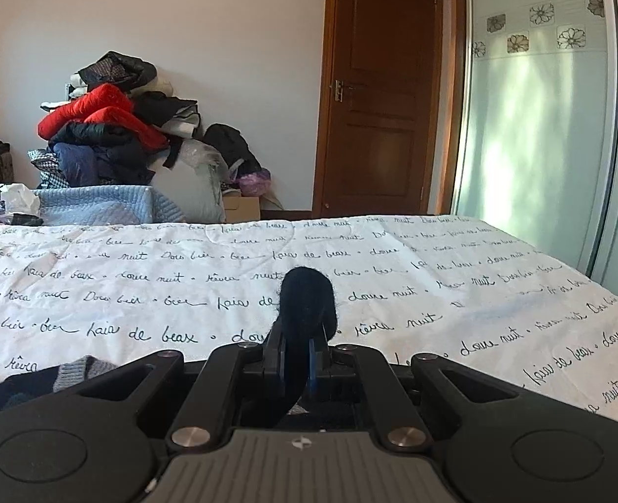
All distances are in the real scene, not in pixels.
> Distance of the spot at pixel (341, 51) relative to the spot at pixel (248, 7)?
around 0.70m
> What is the depth value of the spot at pixel (564, 24)?
around 0.75m
> Let me know the depth of the spot at pixel (248, 7).
around 2.00m
> what is distance of the spot at pixel (580, 130) to the camera
around 0.79m
> The spot at pixel (30, 128) and the spot at pixel (536, 316): which is further from the camera?
the spot at pixel (30, 128)
